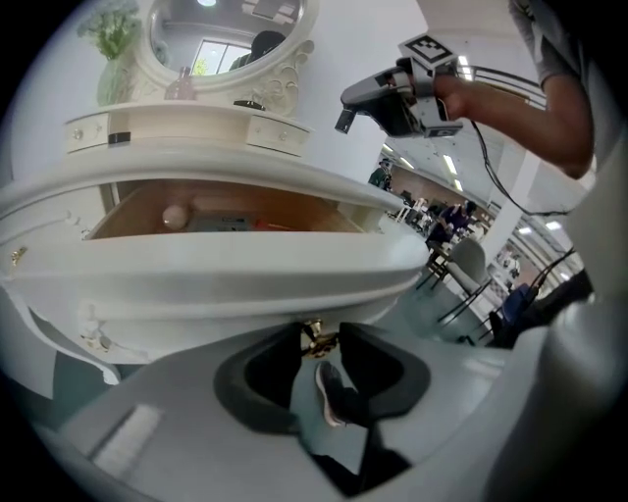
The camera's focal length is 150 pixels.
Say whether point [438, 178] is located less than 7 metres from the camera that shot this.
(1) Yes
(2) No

(1)

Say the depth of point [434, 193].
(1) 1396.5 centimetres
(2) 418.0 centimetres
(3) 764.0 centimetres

(2)

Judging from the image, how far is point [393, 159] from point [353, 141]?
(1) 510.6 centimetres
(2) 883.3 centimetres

(1)

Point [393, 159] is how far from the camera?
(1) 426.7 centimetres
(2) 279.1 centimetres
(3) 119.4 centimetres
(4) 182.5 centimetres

(1)

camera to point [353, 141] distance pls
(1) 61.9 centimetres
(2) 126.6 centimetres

(1)

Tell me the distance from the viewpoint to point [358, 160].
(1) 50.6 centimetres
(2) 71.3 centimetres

(2)

